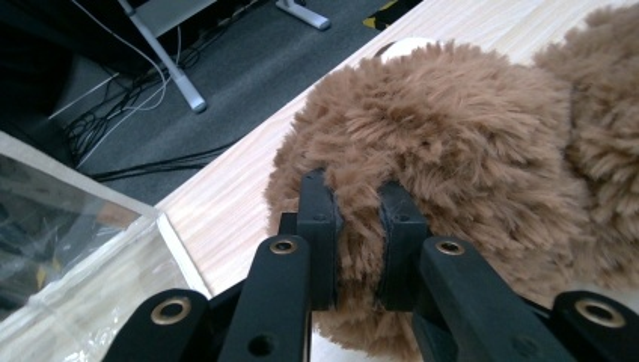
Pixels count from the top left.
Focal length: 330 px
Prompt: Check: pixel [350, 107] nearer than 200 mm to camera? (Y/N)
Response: Y.

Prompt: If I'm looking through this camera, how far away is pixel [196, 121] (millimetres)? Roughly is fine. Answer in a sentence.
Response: The distance between the lens and pixel [196, 121] is 1534 mm.

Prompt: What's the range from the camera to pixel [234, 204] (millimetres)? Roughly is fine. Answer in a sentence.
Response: The z-distance from the camera to pixel [234, 204] is 300 mm.

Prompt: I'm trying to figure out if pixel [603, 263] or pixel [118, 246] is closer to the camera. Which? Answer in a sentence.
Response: Of pixel [603, 263] and pixel [118, 246], nearest the camera position is pixel [603, 263].

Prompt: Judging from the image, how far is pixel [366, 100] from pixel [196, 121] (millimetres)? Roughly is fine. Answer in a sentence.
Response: The 3D distance between pixel [366, 100] and pixel [196, 121] comes to 1570 mm.

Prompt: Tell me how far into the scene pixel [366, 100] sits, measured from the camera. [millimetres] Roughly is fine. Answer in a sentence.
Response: From the lens, pixel [366, 100] is about 100 mm away.

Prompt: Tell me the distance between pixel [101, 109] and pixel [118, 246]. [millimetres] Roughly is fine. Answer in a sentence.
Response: The distance of pixel [101, 109] from pixel [118, 246] is about 1994 mm.

